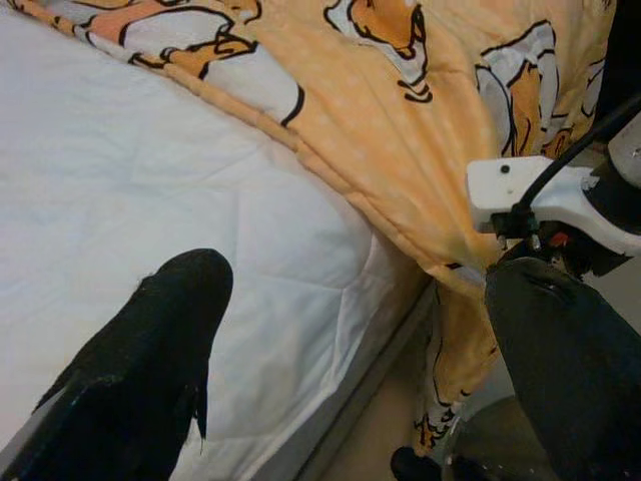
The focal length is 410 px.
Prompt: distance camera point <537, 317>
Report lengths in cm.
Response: Its depth is about 7.9 cm.

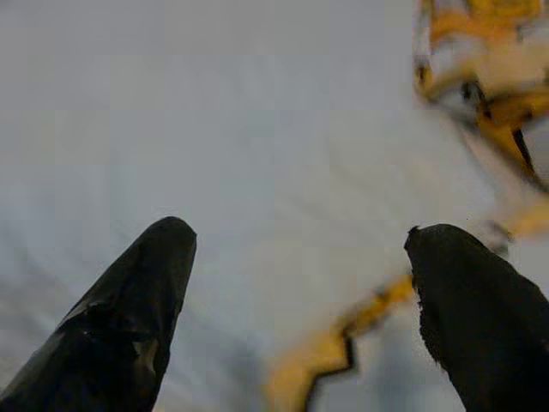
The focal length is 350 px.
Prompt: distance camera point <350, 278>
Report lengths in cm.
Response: Its depth is about 20.4 cm.

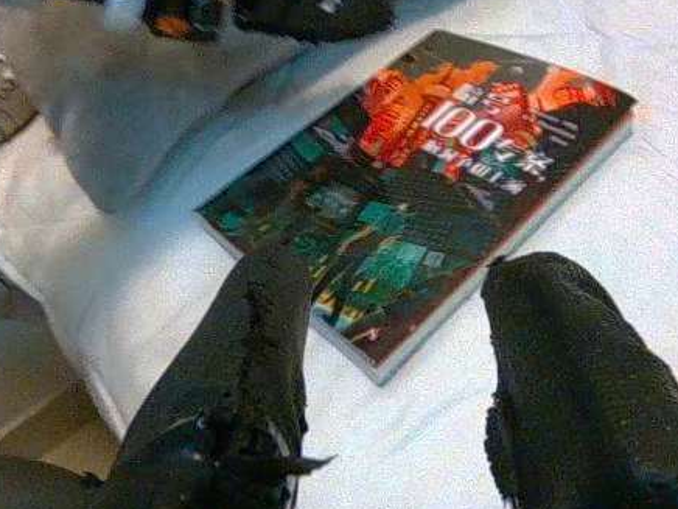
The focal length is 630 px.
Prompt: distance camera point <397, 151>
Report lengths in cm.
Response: Its depth is about 33.6 cm.

